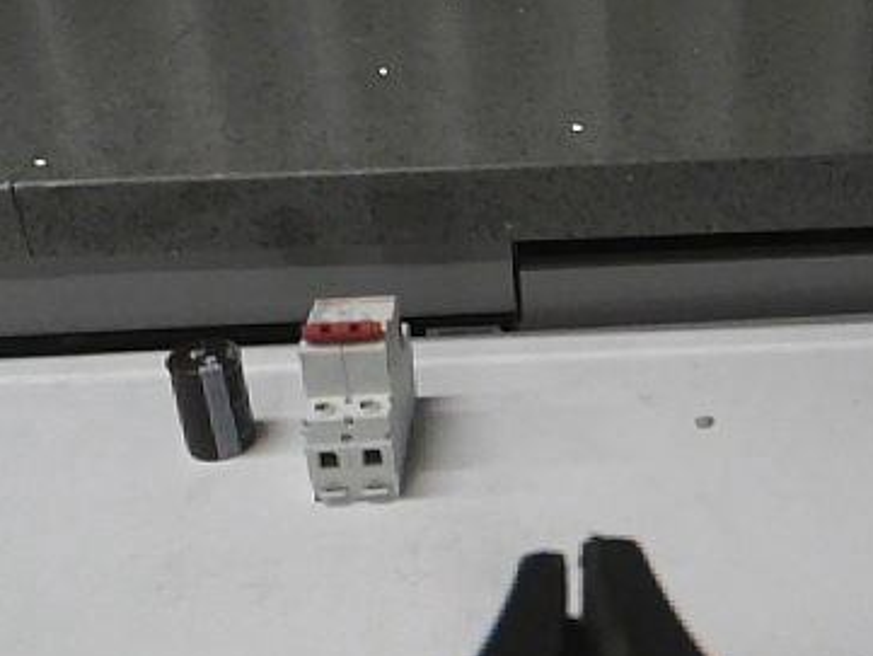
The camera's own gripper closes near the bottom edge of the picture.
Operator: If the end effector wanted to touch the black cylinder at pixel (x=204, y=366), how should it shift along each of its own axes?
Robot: 6.2 inches to the left, then 4.9 inches down, then 14.0 inches forward
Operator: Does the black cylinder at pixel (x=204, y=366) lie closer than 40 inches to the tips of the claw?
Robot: Yes
